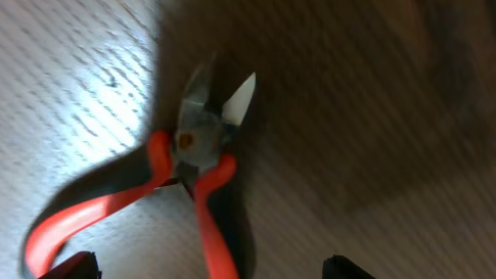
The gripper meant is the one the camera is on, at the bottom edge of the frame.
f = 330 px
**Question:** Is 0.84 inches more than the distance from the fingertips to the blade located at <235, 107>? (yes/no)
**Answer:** No.

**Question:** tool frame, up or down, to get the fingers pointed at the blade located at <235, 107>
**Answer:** Up.

